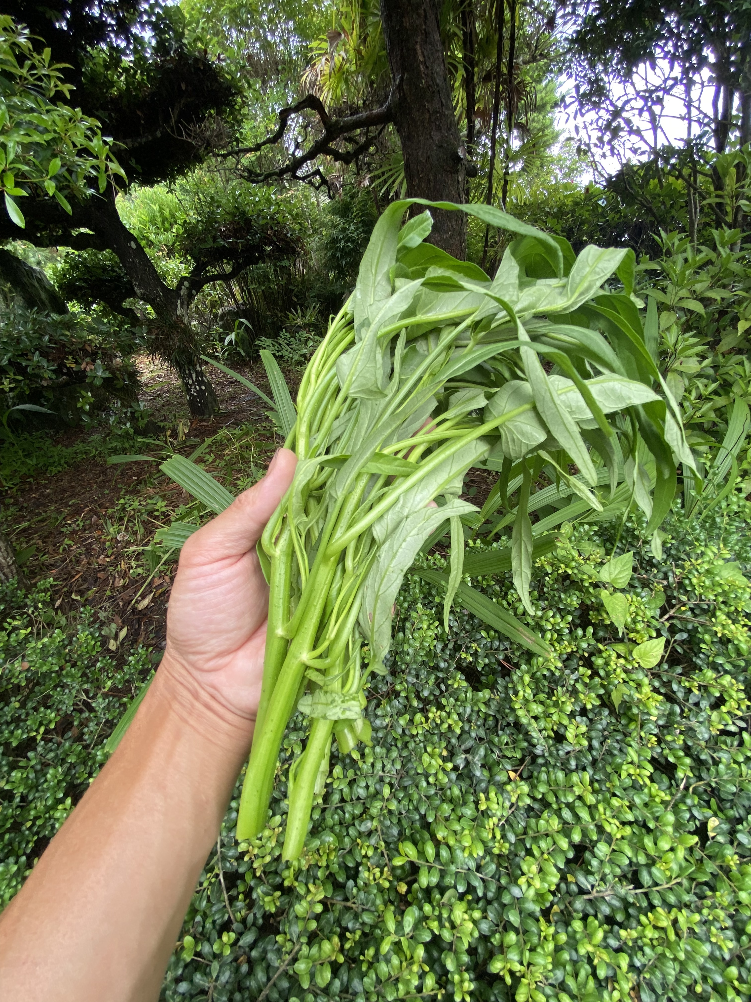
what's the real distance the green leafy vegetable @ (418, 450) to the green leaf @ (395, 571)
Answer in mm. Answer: Close to 74 mm.
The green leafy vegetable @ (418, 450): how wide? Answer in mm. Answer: About 227 mm, judging by the image.
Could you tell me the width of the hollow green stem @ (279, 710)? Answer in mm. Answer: My estimate is 12 mm.
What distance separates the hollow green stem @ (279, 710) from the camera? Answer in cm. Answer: Close to 27.9 cm.
